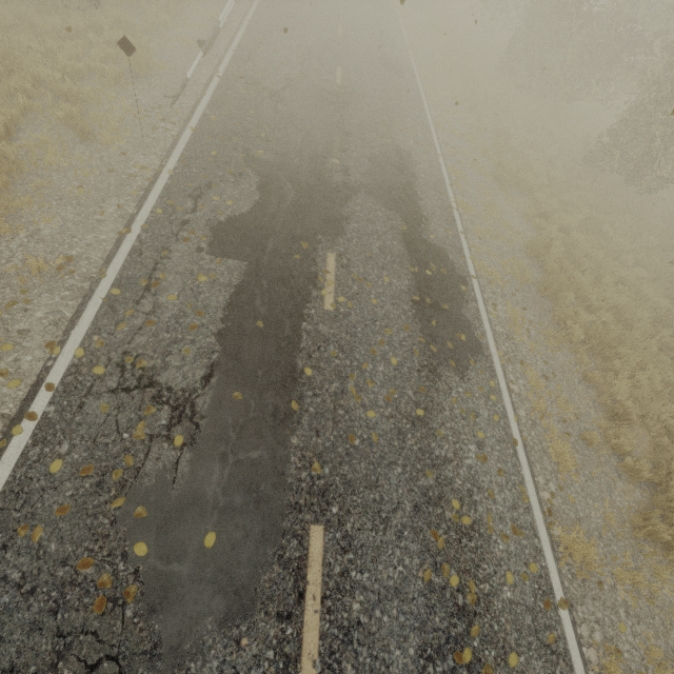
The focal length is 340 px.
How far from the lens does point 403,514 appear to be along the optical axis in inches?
184

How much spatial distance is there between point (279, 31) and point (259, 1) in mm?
2951

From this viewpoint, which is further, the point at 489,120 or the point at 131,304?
the point at 489,120

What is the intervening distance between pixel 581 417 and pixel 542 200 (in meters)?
7.84

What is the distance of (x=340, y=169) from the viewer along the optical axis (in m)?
8.88

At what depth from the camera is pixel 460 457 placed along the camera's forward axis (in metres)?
5.44

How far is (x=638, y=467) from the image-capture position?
6.35m

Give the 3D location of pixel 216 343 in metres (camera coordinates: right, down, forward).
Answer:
(-1.88, 0.11, 5.26)

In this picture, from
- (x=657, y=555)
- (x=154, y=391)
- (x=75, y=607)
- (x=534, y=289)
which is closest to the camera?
(x=75, y=607)

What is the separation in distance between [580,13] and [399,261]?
57.3ft

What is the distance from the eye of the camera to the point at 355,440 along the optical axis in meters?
5.01

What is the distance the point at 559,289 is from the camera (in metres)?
8.54

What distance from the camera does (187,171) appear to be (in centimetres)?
731

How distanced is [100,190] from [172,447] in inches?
214

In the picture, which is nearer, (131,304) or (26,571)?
(26,571)

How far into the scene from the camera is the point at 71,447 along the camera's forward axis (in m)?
4.07

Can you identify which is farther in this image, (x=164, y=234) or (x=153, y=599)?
(x=164, y=234)

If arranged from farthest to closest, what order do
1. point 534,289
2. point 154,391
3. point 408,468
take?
point 534,289, point 408,468, point 154,391

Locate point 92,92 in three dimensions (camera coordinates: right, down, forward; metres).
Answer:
(-5.86, -5.86, 8.06)

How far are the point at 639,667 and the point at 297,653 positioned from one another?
16.4ft

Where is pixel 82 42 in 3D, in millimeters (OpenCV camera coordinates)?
(-6786, -7854, 8992)

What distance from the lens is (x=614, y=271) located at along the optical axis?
1059 centimetres

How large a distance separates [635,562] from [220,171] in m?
10.8
